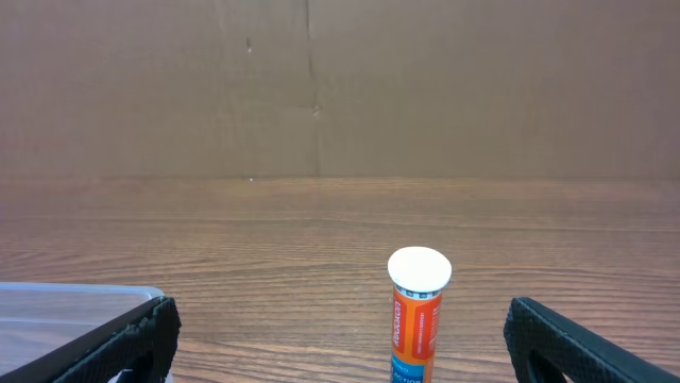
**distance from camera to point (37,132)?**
About 26.3 in from the camera.

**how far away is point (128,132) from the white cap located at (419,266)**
Best guess: 25.8 in.

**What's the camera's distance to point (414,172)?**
24.9 in or so.

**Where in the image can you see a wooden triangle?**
I don't see any wooden triangle in this image.

